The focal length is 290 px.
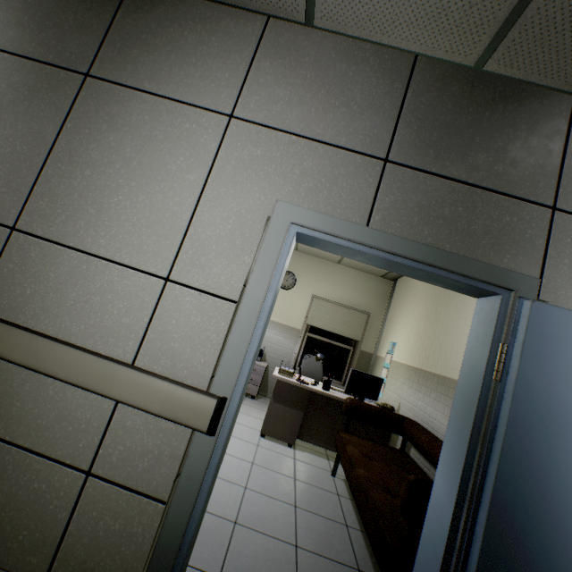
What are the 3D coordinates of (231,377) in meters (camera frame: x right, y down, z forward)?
(-0.27, 0.45, 1.40)

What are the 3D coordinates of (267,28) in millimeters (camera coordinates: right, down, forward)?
(-111, -1558, 1729)

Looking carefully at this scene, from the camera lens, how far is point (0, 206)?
1595mm

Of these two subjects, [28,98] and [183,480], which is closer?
[183,480]

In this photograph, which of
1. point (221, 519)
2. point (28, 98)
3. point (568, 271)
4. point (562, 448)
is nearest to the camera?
point (562, 448)

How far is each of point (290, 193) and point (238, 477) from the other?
279 centimetres

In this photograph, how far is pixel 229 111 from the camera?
1652 mm

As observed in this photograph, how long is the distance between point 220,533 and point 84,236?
87.7 inches

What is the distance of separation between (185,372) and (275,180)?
3.69 ft

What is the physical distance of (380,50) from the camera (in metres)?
1.69

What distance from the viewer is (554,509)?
3.94 feet

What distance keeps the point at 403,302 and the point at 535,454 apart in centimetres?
433

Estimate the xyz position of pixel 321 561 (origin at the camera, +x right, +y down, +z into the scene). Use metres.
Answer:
(0.26, 2.06, 2.13)

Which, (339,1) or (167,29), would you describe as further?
(167,29)

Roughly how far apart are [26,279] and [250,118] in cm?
151

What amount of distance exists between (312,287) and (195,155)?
16.7ft

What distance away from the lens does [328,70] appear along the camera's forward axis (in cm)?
168

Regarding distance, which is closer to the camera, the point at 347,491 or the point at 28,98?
the point at 28,98

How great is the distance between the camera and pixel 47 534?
1346 millimetres

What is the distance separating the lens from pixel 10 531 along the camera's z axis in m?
1.35

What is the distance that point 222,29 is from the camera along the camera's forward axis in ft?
5.69

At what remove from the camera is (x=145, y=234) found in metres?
1.55

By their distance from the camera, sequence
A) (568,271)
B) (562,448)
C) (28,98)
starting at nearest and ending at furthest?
(562,448)
(568,271)
(28,98)
